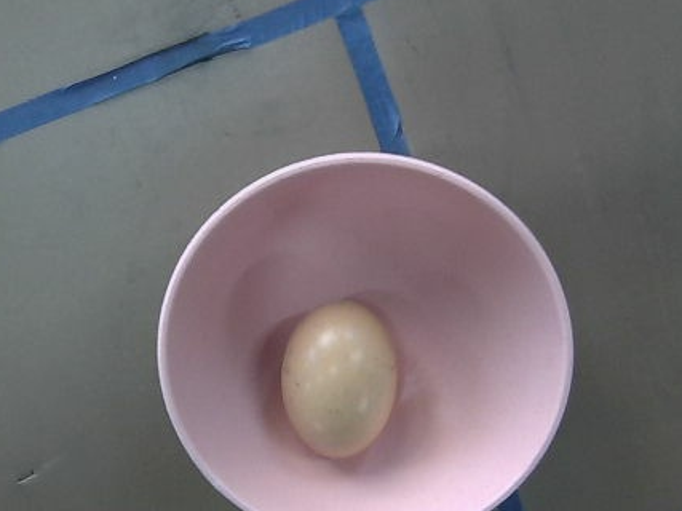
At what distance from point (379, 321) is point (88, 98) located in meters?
0.14

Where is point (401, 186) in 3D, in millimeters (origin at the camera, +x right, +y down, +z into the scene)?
(20, -22, 242)

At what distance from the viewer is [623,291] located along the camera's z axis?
0.29 meters

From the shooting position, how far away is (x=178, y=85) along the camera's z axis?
28.2 centimetres

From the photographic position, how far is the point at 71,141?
0.942 ft

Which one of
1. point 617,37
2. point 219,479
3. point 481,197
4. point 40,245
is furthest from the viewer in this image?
point 40,245

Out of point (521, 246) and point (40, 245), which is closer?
point (521, 246)

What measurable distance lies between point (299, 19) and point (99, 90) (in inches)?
3.16

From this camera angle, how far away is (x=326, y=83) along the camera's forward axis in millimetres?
279

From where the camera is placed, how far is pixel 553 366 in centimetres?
24.1

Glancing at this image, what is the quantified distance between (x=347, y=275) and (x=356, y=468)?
0.07 m

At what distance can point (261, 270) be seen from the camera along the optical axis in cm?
28.1

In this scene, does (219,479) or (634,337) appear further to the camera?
(634,337)

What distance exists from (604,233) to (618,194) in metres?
0.02

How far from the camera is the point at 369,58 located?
277 mm

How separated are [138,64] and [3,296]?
0.11 m

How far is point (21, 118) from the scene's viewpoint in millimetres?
286

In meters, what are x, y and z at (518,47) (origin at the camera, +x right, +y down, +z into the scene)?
(0.064, -0.075, 0.274)

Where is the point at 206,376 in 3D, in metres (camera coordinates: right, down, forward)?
(-0.048, 0.044, 0.263)

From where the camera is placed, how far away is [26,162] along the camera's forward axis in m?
0.29

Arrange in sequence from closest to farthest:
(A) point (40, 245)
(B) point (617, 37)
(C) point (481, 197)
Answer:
(C) point (481, 197)
(B) point (617, 37)
(A) point (40, 245)

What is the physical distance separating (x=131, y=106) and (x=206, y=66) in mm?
33

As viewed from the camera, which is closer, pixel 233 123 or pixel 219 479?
pixel 219 479
